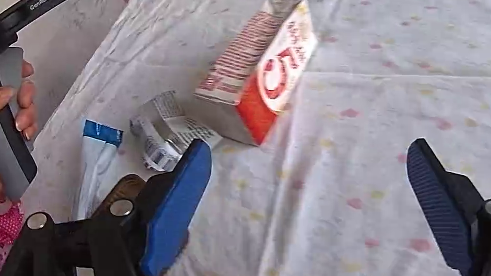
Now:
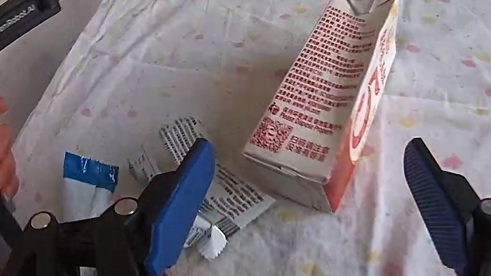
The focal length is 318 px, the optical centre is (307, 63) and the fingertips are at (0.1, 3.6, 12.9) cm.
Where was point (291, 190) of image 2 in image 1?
[233, 132]
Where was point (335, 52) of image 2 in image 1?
[256, 37]
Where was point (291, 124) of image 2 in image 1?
[222, 76]
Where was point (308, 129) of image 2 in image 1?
[231, 79]
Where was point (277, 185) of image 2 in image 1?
[224, 129]
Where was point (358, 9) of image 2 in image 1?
[278, 10]
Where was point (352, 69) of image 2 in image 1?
[264, 45]
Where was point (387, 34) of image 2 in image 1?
[298, 25]
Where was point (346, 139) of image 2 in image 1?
[254, 84]
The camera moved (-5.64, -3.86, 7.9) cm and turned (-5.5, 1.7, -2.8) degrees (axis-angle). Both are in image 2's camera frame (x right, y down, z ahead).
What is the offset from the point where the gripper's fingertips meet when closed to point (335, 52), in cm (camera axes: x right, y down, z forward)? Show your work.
In image 1: (256, 37)
Lens distortion: small
With the camera's turn undone = (256, 37) rotated by (5.5, -1.7, 2.8) degrees = (248, 3)
Shift in x = 248 − 335 = -87 px
Pixels from centre = 248 − 307 = -59 px
Depth = (focal length × move right − pixels from centre × move ahead) / shift = (318 × (-5.64) − (-59) × 7.9) / (-87) = (-1793.52 − (-466.1)) / (-87) = -1327.42 / (-87) = 15.3 cm
Right of the camera = (x − centre x) × depth / focal length = (335 − 307) × 15.3 / 318 = 1.3 cm
Down from the camera = (y − centre y) × depth / focal length = (52 − 63) × 15.3 / 318 = -0.5 cm
From the fingertips = (right, down, depth) − fingertips = (1.3, -0.5, 15.3) − (0.1, 3.6, 12.9) = (1.2, -4.1, 2.4) cm
Between the fingers? no
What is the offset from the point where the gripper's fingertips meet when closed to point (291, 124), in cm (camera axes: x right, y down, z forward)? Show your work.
In image 1: (222, 76)
Lens distortion: small
With the camera's turn undone = (222, 76) rotated by (5.5, -1.7, 2.8) degrees = (212, 41)
Shift in y = 41 − 124 = -83 px
Pixels from centre = 41 − 63 = -22 px
Depth = (focal length × move down − pixels from centre × move ahead) / shift = (318 × (-3.86) − (-22) × 7.9) / (-83) = (-1227.48 − (-173.8)) / (-83) = -1053.68 / (-83) = 12.7 cm
Right of the camera = (x − centre x) × depth / focal length = (291 − 307) × 12.7 / 318 = -0.6 cm
Down from the camera = (y − centre y) × depth / focal length = (124 − 63) × 12.7 / 318 = 2.4 cm
From the fingertips = (right, down, depth) − fingertips = (-0.6, 2.4, 12.7) − (0.1, 3.6, 12.9) = (-0.7, -1.2, -0.2) cm
Between the fingers? maybe
